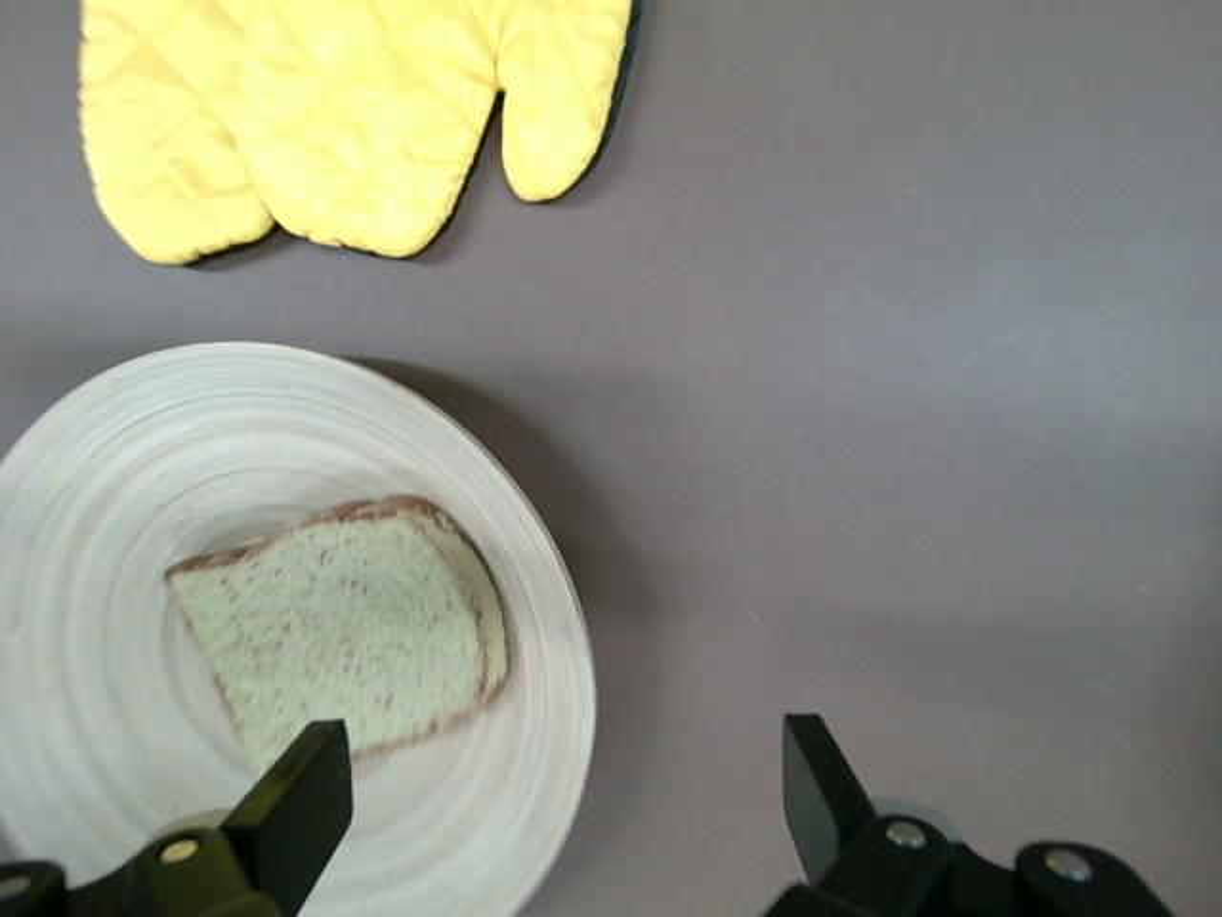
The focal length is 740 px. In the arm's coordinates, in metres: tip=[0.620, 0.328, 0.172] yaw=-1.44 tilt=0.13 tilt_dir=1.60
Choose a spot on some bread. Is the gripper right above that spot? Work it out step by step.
Bread: at (356, 621)
Where the gripper would land: (639, 553)
Error right in the picture ≈ -0.116 m
Error up in the picture ≈ -0.022 m
Picture right, in the arm's axes = (cos(yaw), sin(yaw)) = (cos(-1.44), sin(-1.44)) = (0.130, -0.991)
Picture up, in the arm's axes = (-sin(yaw), cos(yaw)) = (0.991, 0.130)
Move = error right × picture right + error up × picture up = -0.116 × (0.130, -0.991) + (-0.022) × (0.991, 0.130) = (-0.037, 0.112) m
Target = tip + move = (0.620, 0.328) + (-0.037, 0.112) = (0.583, 0.440) m
Length of the move = √((-0.037)² + 0.112²) = 0.118 m
Lined up (within 0.02 m)? 0.118 ≥ 0.02, so no
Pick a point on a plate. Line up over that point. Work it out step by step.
Plate: at (518, 574)
Where the gripper would land: (639, 553)
Error right in the picture ≈ -0.045 m
Error up in the picture ≈ 0.000 m
Picture right, in the arm's axes = (cos(yaw), sin(yaw)) = (cos(-1.44), sin(-1.44)) = (0.130, -0.991)
Picture up, in the arm's axes = (-sin(yaw), cos(yaw)) = (0.991, 0.130)
Move = error right × picture right + error up × picture up = -0.045 × (0.130, -0.991) + 0.000 × (0.991, 0.130) = (-0.006, 0.045) m
Target = tip + move = (0.620, 0.328) + (-0.006, 0.045) = (0.614, 0.373) m
Length of the move = √((-0.006)² + 0.045²) = 0.045 m
Lined up already (within 0.02 m)? 0.045 ≥ 0.02, so no
